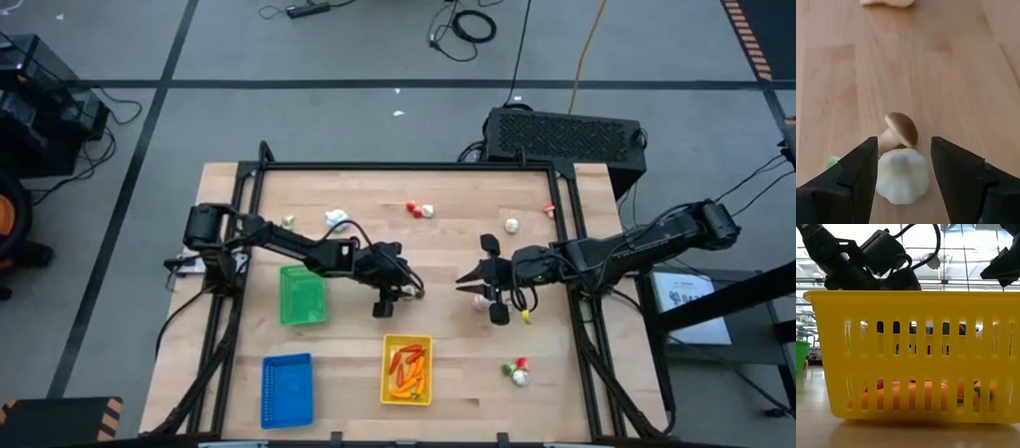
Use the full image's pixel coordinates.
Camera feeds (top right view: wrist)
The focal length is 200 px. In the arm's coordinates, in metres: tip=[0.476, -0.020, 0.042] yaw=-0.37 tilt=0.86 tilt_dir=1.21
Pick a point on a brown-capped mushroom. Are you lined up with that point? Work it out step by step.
Brown-capped mushroom: pixel (898, 131)
Going straight down, the gripper lands at: (903, 160)
Error right in the image ~ -0.002 m
Error up in the image ~ 0.020 m
Image right, in the arm's axes = (cos(yaw), sin(yaw)) = (cos(-0.37), sin(-0.37)) = (0.932, -0.362)
Image up, in the arm's axes = (-sin(yaw), cos(yaw)) = (0.362, 0.932)
Move = error right * image right + error up * image up = -0.002 * (0.932, -0.362) + 0.020 * (0.362, 0.932) = (0.005, 0.019) m
Goal = tip + move = (0.476, -0.020) + (0.005, 0.019) = (0.481, -0.001) m
Length of the move = sqrt(0.005**2 + 0.019**2) = 0.01965 m
Lined up (within 0.02 m)? 0.01965 < 0.02, so yes
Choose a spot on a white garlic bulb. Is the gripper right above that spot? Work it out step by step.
White garlic bulb: pixel (901, 176)
Going straight down, the gripper lands at: (903, 160)
Error right in the image ~ -0.001 m
Error up in the image ~ -0.008 m
Image right, in the arm's axes = (cos(yaw), sin(yaw)) = (cos(-0.37), sin(-0.37)) = (0.932, -0.362)
Image up, in the arm's axes = (-sin(yaw), cos(yaw)) = (0.362, 0.932)
Move = error right * image right + error up * image up = -0.001 * (0.932, -0.362) + (-0.008) * (0.362, 0.932) = (-0.004, -0.007) m
Goal = tip + move = (0.476, -0.020) + (-0.004, -0.007) = (0.472, -0.027) m
Length of the move = sqrt((-0.004)**2 + (-0.007)**2) = 0.008 m
Lined up (within 0.02 m)? 0.008 < 0.02, so yes
